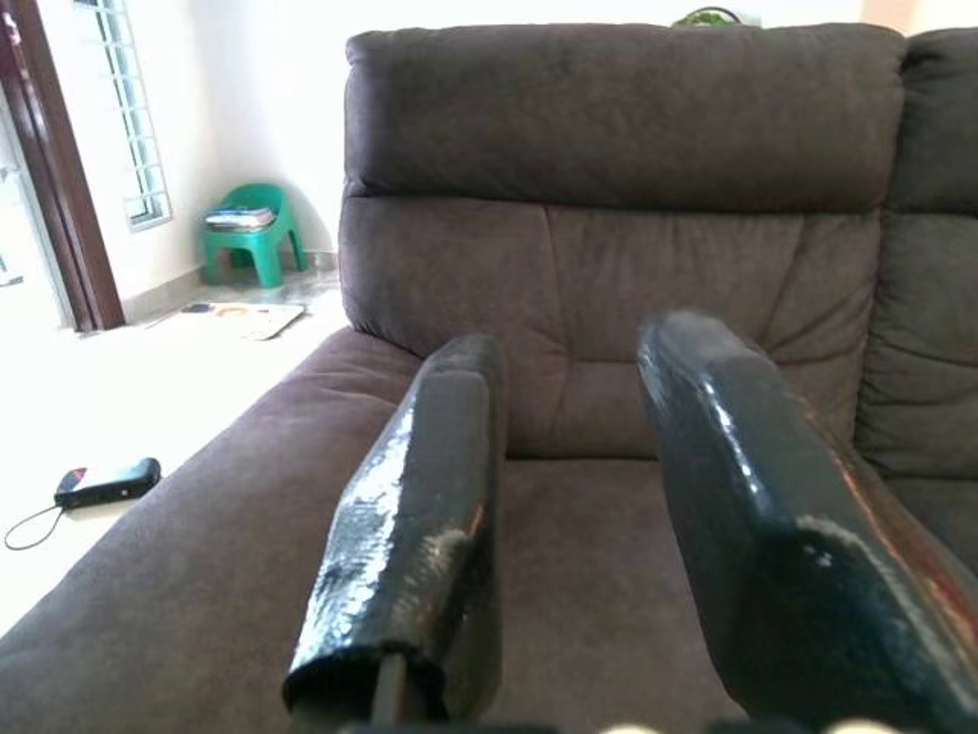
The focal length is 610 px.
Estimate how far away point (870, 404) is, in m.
0.78
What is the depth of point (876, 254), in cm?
76.6
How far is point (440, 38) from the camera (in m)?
0.75
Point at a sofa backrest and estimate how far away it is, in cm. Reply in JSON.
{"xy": [683, 133], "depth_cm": 72.1}
